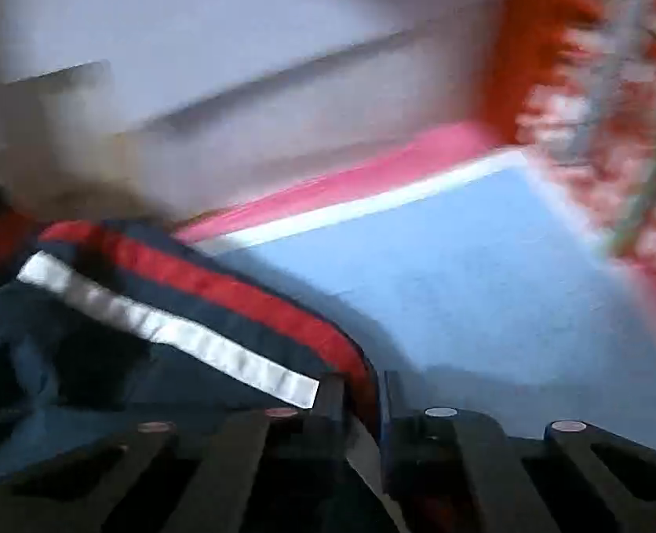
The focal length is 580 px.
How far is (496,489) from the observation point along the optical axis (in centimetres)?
6.9

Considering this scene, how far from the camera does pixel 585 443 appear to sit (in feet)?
0.265

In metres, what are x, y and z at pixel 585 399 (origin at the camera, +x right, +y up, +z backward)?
(0.081, -0.043, -0.169)

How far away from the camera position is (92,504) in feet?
0.212

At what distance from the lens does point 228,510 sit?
6.7 centimetres

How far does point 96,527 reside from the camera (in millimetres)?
60

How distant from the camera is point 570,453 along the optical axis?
0.254ft

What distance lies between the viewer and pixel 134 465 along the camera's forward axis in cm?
7.5

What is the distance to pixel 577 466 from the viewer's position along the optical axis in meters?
0.073

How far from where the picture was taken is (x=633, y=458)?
0.075 meters

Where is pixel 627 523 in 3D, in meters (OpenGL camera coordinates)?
(0.035, -0.031, -0.058)
